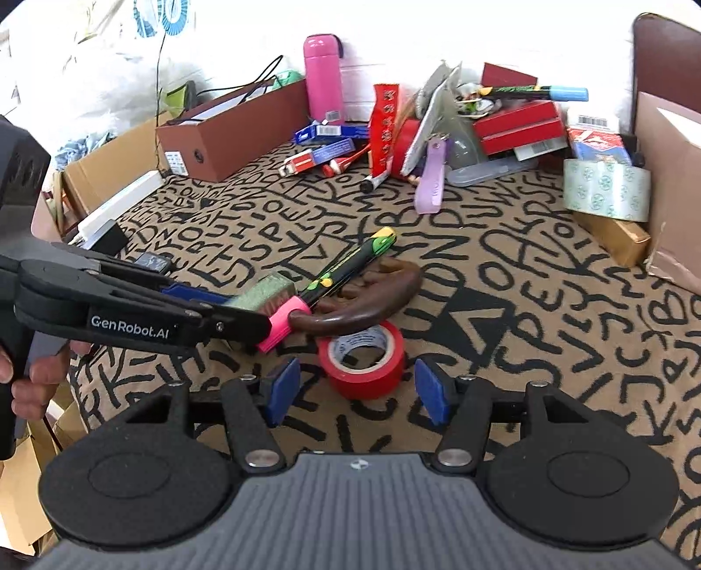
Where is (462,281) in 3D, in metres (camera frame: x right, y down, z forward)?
(0.073, -0.003, 0.228)

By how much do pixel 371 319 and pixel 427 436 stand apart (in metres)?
0.069

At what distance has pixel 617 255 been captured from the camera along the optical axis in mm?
214

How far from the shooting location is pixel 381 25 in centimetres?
43.5

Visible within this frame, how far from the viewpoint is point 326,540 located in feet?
0.122

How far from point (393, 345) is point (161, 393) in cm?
12.4

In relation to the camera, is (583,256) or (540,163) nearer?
(583,256)

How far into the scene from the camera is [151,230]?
0.383m

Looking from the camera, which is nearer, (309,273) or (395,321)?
(395,321)

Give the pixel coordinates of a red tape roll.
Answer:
(363, 364)

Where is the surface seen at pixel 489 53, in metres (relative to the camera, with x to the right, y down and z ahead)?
(0.196, -0.351, 0.379)

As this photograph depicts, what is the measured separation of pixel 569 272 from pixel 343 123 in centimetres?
50.4

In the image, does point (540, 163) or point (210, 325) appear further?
point (540, 163)

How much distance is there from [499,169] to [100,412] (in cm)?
45.6

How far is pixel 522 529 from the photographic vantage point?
3.6 cm

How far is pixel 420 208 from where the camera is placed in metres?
0.297

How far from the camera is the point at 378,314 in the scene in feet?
0.584

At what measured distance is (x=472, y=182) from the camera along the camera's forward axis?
0.331m
